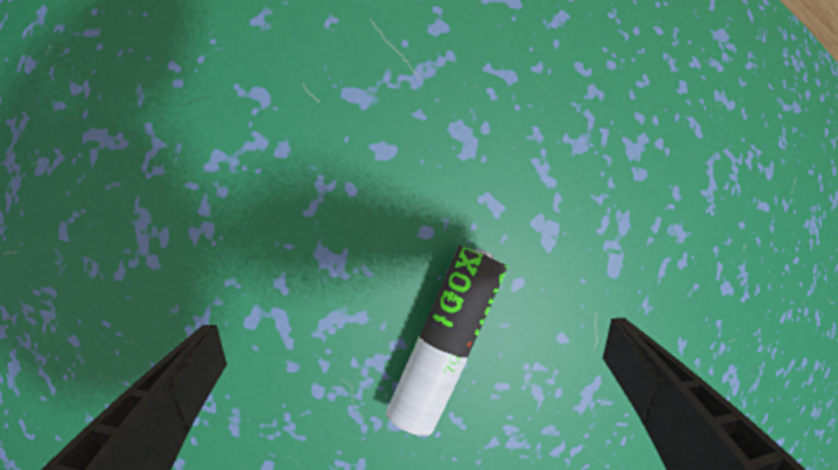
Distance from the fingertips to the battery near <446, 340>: 4.4 centimetres.
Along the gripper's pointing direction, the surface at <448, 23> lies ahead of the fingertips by 8.3 centimetres.
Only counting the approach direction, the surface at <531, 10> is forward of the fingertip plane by 9.1 centimetres.
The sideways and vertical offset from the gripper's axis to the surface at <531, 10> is 4.7 centimetres right and 9.1 centimetres up.
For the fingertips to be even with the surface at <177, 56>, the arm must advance 6.7 centimetres.
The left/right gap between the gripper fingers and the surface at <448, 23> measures 1.3 centimetres right.
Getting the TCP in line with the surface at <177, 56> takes 8.5 centimetres left and 7.5 centimetres up.
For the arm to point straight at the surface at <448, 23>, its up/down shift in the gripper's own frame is 8.2 centimetres up.
